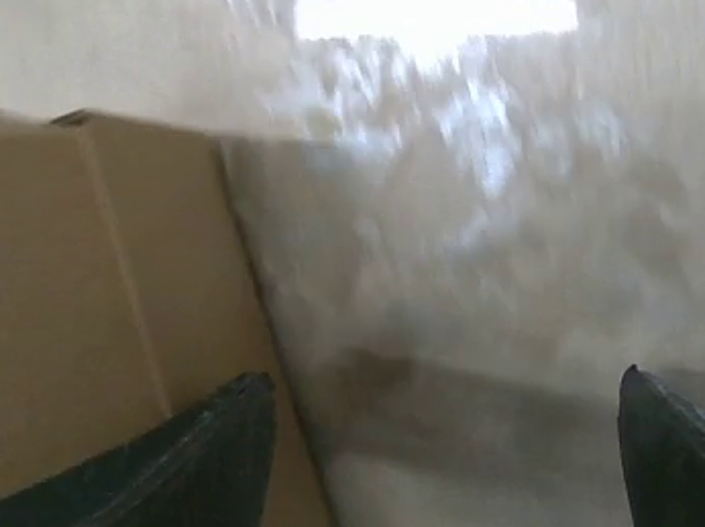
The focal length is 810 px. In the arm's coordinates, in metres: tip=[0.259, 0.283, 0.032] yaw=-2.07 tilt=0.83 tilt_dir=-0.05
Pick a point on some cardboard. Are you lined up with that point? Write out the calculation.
Cardboard: pixel (9, 289)
Where the gripper would land if lowered vertically: (482, 364)
Offset right in the picture ≈ -0.049 m
Offset up in the picture ≈ 0.022 m
Picture right, in the arm's axes = (cos(yaw), sin(yaw)) = (cos(-2.07), sin(-2.07)) = (-0.479, -0.878)
Picture up, in the arm's axes = (-sin(yaw), cos(yaw)) = (0.878, -0.479)
Move = offset right × picture right + offset up × picture up = -0.049 × (-0.479, -0.878) + 0.022 × (0.878, -0.479) = (0.043, 0.032) m
Target = tip + move = (0.259, 0.283) + (0.043, 0.032) = (0.302, 0.315) m
Distance to move = √(0.043² + 0.032²) = 0.054 m
Lined up (within 0.02 m)? 0.054 ≥ 0.02, so no
